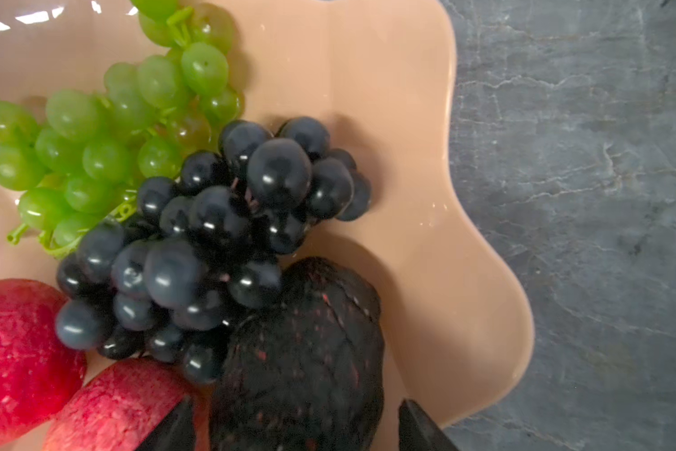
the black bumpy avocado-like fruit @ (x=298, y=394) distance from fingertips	0.016 meters
